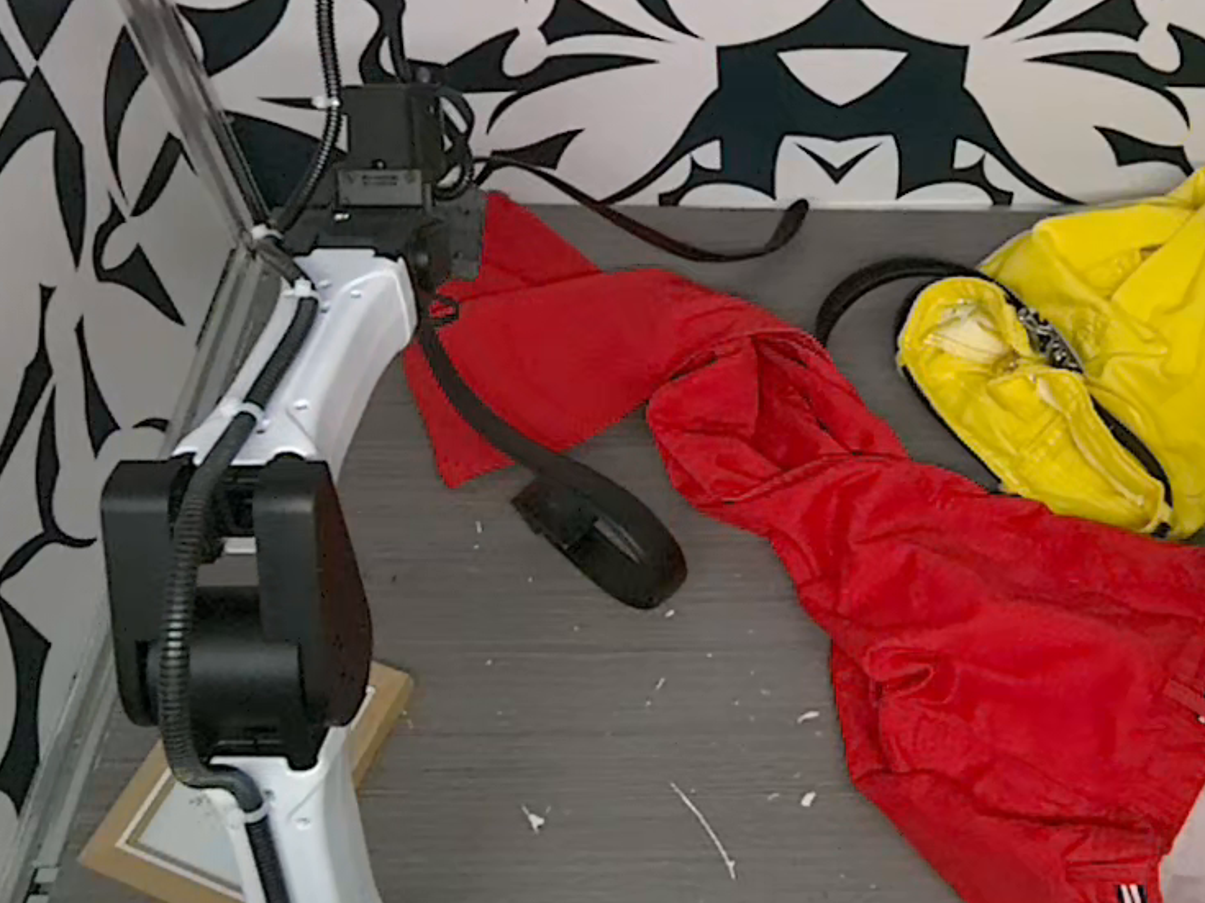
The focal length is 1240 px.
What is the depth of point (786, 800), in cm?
87.3
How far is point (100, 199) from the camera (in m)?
1.017
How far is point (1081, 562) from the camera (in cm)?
93.3
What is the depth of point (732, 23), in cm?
110.1
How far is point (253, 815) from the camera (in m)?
0.556
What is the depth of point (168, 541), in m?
0.552
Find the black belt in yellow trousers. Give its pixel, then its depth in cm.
(841, 295), 113.2 cm
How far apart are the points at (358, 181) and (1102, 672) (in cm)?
58.1
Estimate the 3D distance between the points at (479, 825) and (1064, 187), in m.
0.807
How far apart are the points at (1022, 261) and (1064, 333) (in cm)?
7.4
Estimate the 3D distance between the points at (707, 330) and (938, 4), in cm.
35.2
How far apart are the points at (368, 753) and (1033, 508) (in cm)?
52.6
